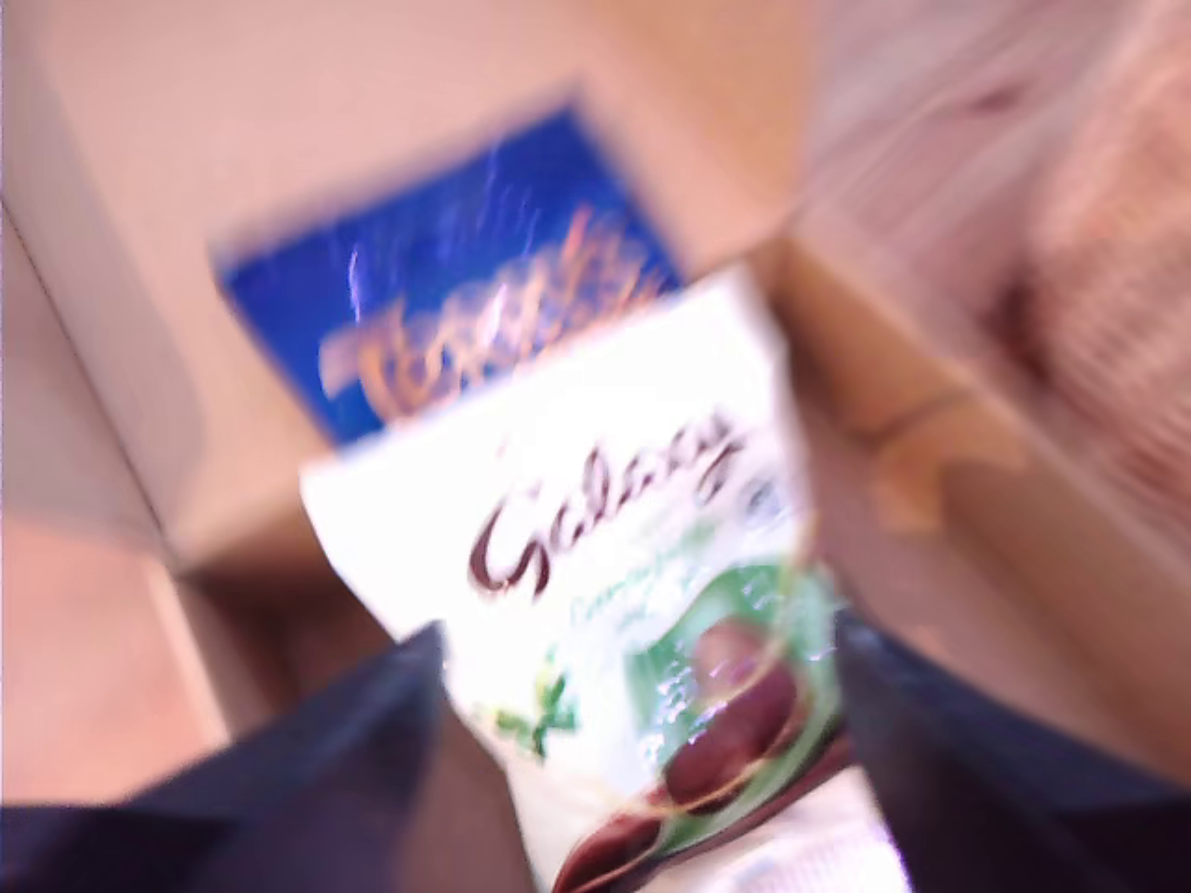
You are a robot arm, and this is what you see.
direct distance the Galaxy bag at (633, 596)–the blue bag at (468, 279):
91 millimetres
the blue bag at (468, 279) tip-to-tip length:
104 millimetres
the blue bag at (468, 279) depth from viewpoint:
216 millimetres
